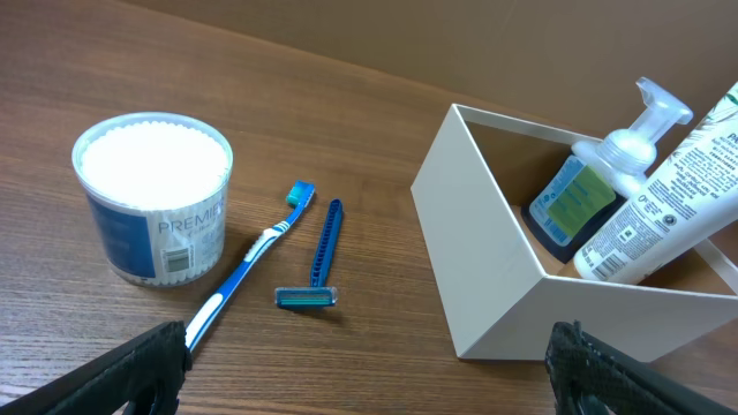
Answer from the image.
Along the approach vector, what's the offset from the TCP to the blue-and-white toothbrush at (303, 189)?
236 mm

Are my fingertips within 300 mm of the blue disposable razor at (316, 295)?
Yes

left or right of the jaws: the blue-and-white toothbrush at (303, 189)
Left

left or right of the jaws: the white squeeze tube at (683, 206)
Right

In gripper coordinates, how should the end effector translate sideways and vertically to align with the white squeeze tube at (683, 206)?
223 mm to the right, then 43 mm down

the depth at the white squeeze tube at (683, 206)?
263 mm

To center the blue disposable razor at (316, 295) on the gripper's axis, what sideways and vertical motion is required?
36 mm to the left, then 92 mm down

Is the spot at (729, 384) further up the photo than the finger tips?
No

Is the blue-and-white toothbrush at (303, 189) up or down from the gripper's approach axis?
Down

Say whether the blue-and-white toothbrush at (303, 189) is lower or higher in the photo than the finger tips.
Higher

